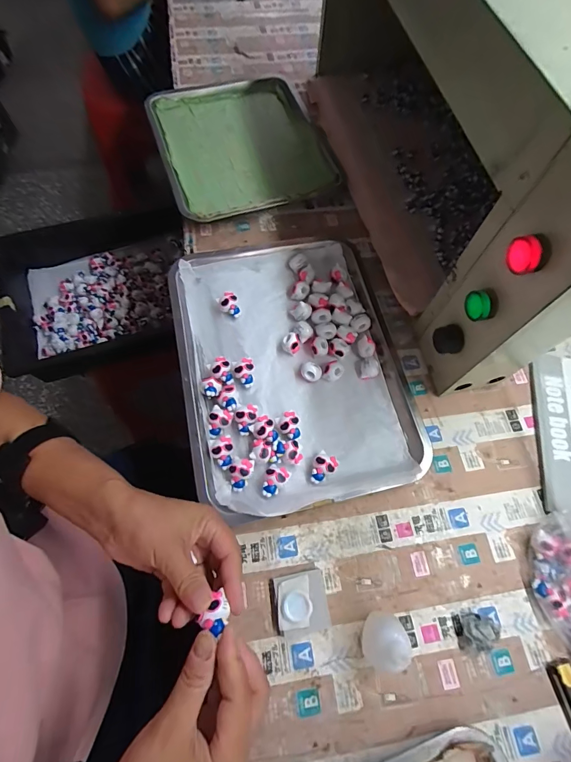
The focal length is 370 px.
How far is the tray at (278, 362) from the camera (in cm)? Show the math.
Edge pixels: (260, 248), (313, 506)
Physical size ≈ 32.8 cm
Apparent size = √((313 − 260)² + (506 − 248)²) = 263 px
Depth = focal length × physical size / apparent size = 370 × 32.8 / 263 = 46.1 cm
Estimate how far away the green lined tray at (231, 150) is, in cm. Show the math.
Edge pixels: (163, 164), (314, 126)
Physical size ≈ 25.5 cm
Apparent size = √((314 − 163)² + (164 − 126)²) = 156 px
Depth = focal length × physical size / apparent size = 370 × 25.5 / 156 = 60.5 cm
